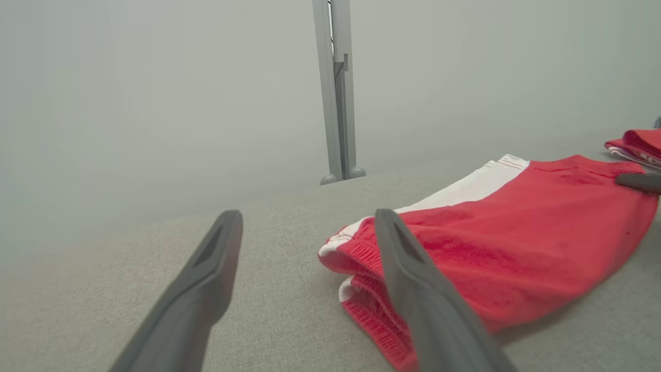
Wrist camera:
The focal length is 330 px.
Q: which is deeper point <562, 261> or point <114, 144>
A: point <114, 144>
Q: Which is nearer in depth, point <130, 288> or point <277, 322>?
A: point <277, 322>
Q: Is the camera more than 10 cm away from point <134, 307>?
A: yes
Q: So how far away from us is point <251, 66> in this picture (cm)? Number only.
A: 65.6
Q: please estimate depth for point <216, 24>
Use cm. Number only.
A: 61.0
